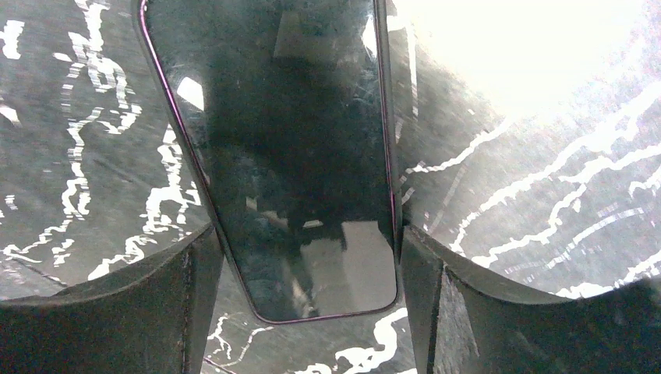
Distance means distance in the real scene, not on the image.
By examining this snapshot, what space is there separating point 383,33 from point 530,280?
0.428 ft

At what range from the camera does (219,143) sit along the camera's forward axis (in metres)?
0.129

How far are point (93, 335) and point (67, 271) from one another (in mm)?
176

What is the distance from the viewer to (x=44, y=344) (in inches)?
2.02

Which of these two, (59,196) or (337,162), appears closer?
(337,162)

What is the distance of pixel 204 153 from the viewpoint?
132mm

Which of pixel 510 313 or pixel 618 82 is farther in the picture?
pixel 618 82

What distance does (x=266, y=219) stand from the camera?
143mm

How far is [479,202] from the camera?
0.139 m

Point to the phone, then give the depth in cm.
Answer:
(288, 156), 13.0 cm

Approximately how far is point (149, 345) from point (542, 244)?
0.497ft

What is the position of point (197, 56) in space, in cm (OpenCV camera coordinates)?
(-4.6, -4.6, 11.5)

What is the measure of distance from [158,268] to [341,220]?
0.073 metres

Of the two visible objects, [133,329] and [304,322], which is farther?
[304,322]

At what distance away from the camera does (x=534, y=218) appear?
140 millimetres

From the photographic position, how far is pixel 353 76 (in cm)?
11.5

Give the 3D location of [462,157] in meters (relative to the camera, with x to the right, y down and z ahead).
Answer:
(0.051, -0.013, 0.130)

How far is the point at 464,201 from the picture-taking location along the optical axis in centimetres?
14.0
